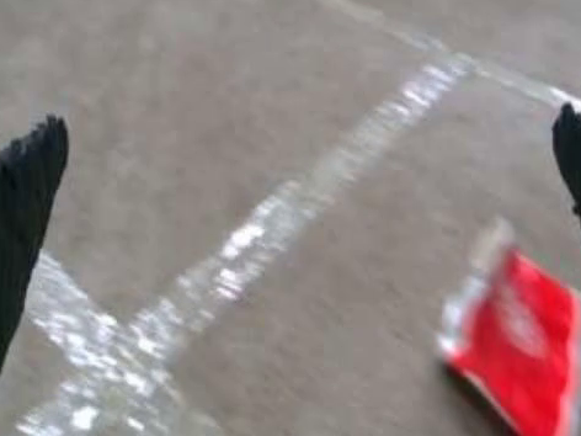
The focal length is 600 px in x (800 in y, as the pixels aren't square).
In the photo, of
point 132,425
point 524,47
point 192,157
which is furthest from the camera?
point 524,47

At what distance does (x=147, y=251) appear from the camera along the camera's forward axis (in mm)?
519

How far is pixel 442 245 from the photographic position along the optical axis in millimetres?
564

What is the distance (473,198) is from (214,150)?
268mm

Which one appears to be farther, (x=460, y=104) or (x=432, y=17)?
(x=432, y=17)

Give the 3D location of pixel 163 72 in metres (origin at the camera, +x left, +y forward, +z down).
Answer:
(0.159, 0.732, -0.137)

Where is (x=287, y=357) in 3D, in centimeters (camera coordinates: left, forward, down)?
(0.3, 46.1, 7.7)

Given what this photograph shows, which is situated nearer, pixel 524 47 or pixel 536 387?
pixel 536 387

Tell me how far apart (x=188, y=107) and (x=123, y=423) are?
1.102 ft

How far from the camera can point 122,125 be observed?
25.38 inches

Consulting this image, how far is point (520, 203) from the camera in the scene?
620mm

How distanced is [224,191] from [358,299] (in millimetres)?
159

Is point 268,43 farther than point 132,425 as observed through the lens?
Yes

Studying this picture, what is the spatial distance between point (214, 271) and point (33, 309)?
0.144 meters

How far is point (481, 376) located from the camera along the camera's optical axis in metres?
0.420

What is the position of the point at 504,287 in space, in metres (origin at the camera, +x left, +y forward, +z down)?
(-0.164, 0.477, 0.039)

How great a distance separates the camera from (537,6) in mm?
998

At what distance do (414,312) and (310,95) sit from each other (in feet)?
0.942

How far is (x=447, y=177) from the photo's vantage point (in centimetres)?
63.7

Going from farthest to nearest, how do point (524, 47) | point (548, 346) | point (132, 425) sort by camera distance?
point (524, 47) → point (548, 346) → point (132, 425)

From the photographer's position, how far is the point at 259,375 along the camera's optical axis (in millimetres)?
446

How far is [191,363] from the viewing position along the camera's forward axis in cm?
44.6

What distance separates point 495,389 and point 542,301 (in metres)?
0.103
